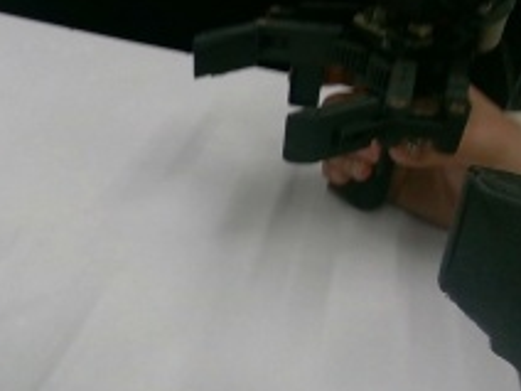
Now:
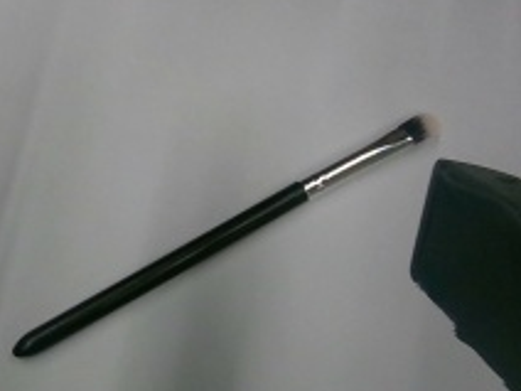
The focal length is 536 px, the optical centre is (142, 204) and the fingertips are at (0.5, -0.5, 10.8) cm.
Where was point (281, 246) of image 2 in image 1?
out of view
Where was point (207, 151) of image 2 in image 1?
out of view
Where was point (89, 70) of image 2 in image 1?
[123, 321]
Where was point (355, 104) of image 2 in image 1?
[329, 385]
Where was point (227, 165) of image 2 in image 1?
out of view
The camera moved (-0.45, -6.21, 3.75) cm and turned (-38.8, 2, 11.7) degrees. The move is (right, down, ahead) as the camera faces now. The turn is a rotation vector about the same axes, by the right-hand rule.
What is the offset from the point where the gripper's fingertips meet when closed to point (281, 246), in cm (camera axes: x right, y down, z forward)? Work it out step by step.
Match in image 1: out of view, so can't triangulate
Depth by eye: about 17.2 cm
Right of the camera = (x - centre x) * depth / focal length = (281 - 142) * 17.2 / 536 = 4.5 cm
Down from the camera = (y - centre y) * depth / focal length = (246 - 204) * 17.2 / 536 = 1.3 cm
From the fingertips = (right, down, depth) - fingertips = (4.5, 1.3, 17.2) - (0.5, -0.5, 10.8) = (4.0, 1.8, 6.4) cm
Between the fingers? no
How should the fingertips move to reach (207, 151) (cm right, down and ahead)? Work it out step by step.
Match in image 1: out of view, so can't triangulate
Depth by eye: about 18.1 cm
Right of the camera = (x - centre x) * depth / focal length = (207 - 142) * 18.1 / 536 = 2.2 cm
Down from the camera = (y - centre y) * depth / focal length = (151 - 204) * 18.1 / 536 = -1.8 cm
From the fingertips = (right, down, depth) - fingertips = (2.2, -1.8, 18.1) - (0.5, -0.5, 10.8) = (1.7, -1.3, 7.3) cm
Between the fingers? no
